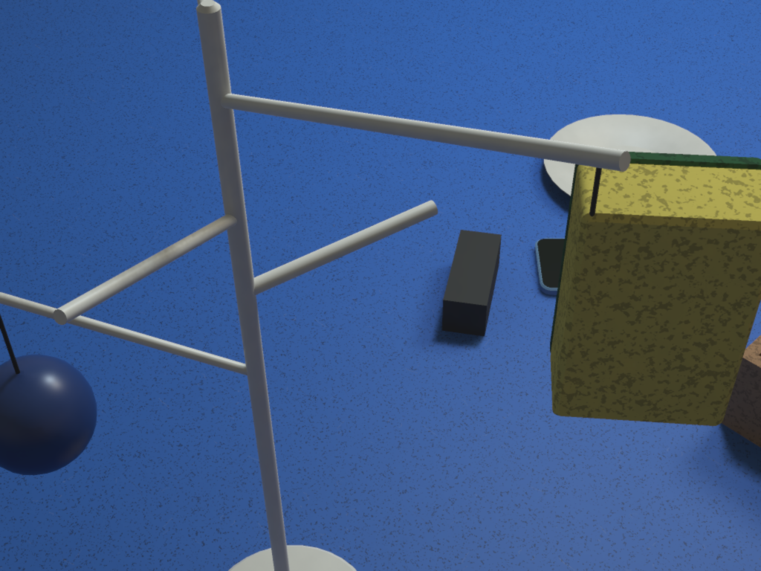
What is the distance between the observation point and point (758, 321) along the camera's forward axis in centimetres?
93.2

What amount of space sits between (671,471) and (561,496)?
8.9 cm

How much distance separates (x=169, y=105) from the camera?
3.954 feet

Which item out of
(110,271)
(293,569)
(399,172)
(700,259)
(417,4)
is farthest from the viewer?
(417,4)

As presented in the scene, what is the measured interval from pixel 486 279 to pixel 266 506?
36.5cm

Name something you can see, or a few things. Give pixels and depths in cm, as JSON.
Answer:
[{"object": "sponge", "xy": [657, 289], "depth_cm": 34.6}, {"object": "block", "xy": [471, 282], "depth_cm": 92.0}]

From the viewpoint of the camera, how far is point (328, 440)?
83.8 centimetres

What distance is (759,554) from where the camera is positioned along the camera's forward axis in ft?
2.477

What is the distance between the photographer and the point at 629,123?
114.0cm

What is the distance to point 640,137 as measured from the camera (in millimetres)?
1130

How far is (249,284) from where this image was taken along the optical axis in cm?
50.6

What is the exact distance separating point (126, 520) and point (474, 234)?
1.296ft

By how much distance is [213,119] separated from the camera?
0.445 metres

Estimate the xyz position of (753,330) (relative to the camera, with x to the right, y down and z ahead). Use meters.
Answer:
(0.323, 0.039, 0.924)

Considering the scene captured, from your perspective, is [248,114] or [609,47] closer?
[248,114]

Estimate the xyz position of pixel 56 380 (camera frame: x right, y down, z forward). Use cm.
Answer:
(-17.4, 5.1, 57.5)

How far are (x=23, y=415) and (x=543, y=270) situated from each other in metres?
0.539

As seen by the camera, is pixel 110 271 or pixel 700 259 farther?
pixel 110 271
